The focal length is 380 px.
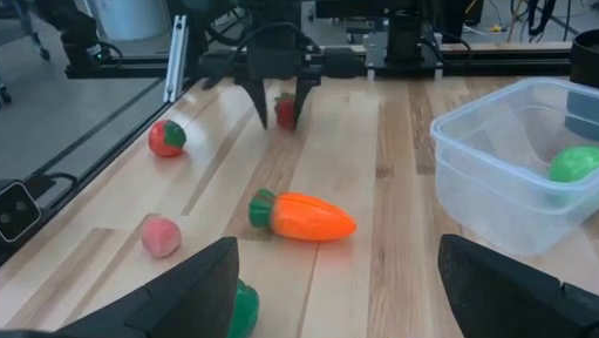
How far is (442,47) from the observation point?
684 millimetres

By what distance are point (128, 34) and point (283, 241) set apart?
13.495 ft

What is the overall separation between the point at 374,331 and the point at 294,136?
28.7 centimetres

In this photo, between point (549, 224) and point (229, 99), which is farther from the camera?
point (229, 99)

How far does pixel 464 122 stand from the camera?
33.0 cm

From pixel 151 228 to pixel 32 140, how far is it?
112.64 inches

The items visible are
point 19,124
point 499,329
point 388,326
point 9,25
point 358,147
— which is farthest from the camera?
point 9,25

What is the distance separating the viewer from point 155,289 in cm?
7.3

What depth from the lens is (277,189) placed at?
0.40 meters

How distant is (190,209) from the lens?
1.248 feet

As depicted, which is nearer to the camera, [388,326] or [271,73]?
[388,326]

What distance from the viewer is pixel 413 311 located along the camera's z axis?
10.33 inches

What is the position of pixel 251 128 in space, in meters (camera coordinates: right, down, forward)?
(-0.065, -0.054, 0.519)

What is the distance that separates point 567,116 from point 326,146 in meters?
0.25

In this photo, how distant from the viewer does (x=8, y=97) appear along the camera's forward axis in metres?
3.29

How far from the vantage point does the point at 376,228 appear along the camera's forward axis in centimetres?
33.7

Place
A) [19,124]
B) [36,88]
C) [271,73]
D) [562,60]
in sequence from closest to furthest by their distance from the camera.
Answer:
[271,73], [562,60], [19,124], [36,88]

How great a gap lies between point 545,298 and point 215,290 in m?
0.07

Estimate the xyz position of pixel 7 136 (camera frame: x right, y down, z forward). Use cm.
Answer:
(-204.0, -22.5, 268.0)

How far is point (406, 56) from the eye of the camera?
624mm

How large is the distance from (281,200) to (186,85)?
424 mm

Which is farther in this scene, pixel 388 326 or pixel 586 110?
pixel 586 110

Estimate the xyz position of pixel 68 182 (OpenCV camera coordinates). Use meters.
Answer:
(-0.259, 0.015, 0.429)
